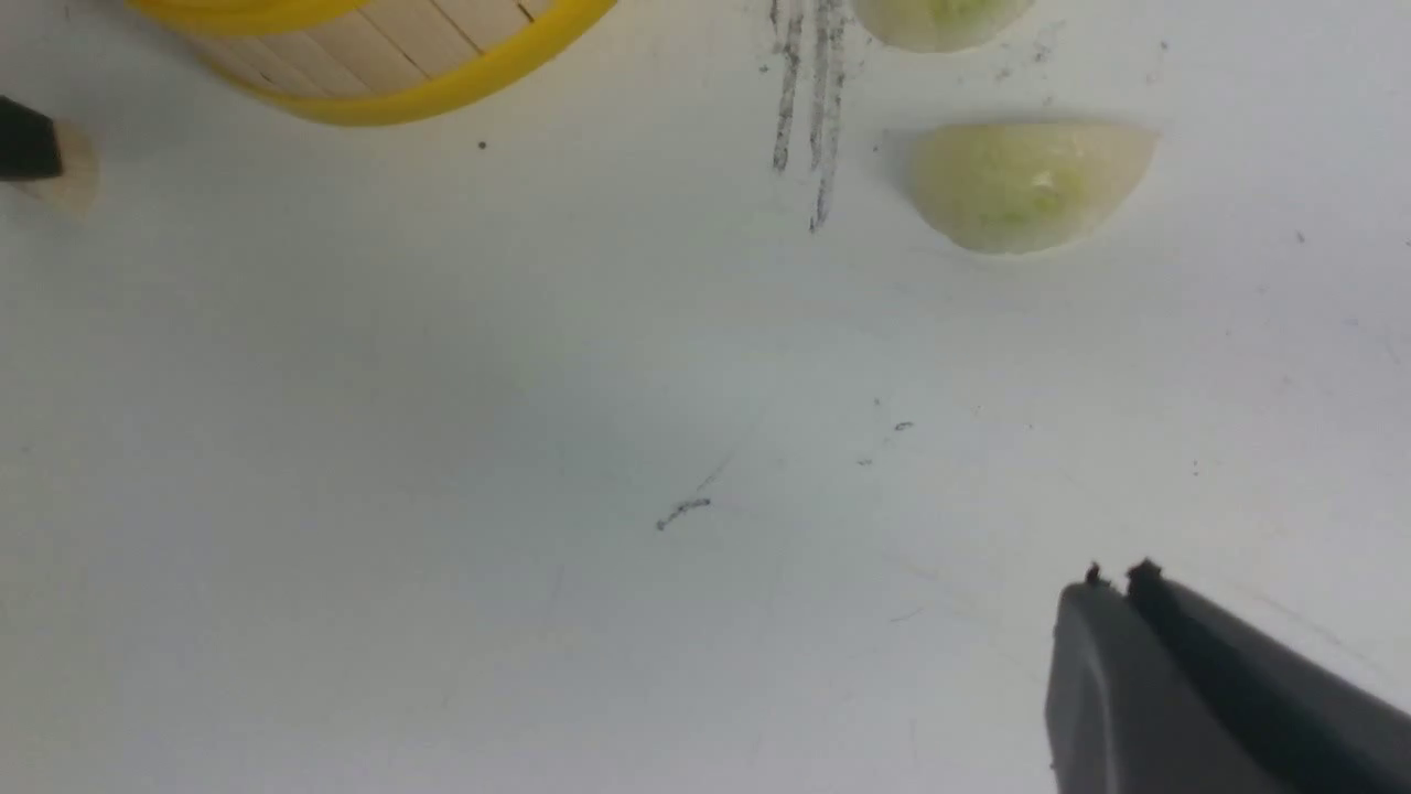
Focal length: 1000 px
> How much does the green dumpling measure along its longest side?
Approx. 5.3cm
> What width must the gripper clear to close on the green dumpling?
Approx. 3.0cm
